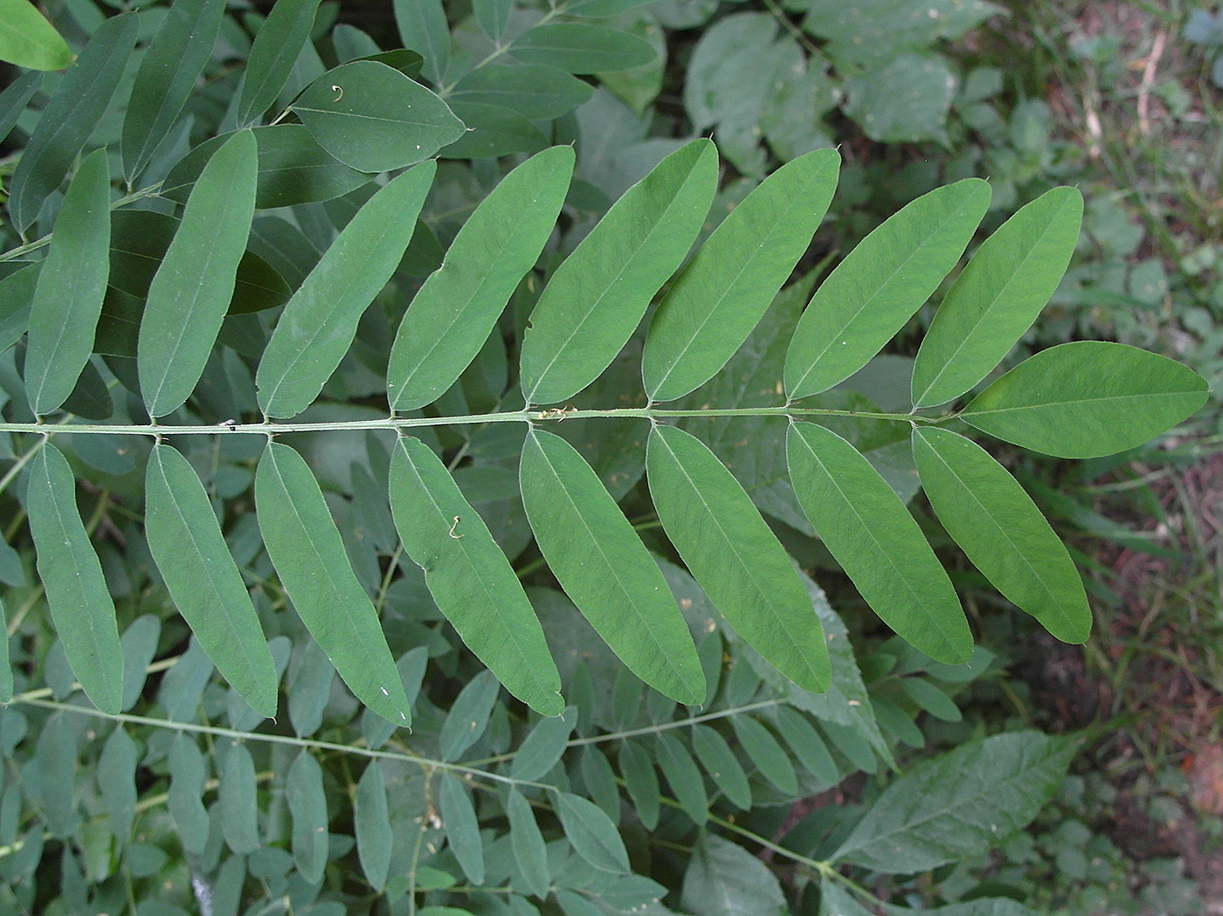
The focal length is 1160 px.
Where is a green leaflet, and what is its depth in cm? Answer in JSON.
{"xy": [198, 278], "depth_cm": 17.2}
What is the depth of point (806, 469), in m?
0.177
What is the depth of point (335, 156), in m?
0.181
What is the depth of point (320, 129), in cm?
18.3
